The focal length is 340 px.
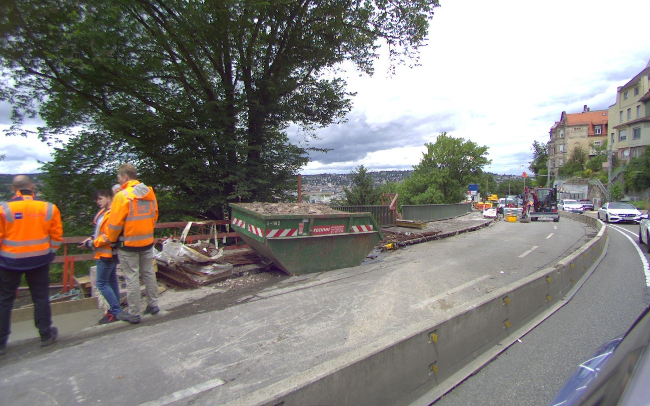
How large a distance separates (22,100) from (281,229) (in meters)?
8.60

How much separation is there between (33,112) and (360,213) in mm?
11539

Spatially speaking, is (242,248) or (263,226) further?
(242,248)

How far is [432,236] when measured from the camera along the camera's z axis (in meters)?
13.7

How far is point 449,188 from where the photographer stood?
136ft

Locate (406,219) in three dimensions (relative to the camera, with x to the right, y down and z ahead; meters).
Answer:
(4.40, 0.99, 17.32)

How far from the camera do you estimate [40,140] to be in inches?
405

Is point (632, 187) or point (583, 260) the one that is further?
point (632, 187)

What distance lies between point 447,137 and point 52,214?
131ft

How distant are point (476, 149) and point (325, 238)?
36.4 meters

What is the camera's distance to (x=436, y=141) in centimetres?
4050

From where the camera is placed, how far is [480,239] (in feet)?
43.3

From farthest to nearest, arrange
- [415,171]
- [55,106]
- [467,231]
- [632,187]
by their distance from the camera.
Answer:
1. [632,187]
2. [415,171]
3. [467,231]
4. [55,106]

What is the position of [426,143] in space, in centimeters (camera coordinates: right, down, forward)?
(1326, -672, 4199)

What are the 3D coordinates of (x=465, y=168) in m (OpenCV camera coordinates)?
(16.19, -3.27, 37.50)

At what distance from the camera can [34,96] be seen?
30.5ft

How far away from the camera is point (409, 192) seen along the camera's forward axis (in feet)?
131

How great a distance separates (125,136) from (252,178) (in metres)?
3.81

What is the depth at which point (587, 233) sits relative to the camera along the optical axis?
577 inches

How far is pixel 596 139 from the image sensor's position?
78.3 m

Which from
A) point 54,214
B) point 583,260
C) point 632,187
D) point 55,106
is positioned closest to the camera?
point 54,214

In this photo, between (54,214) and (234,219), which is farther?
(234,219)

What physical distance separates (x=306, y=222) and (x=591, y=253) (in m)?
6.22
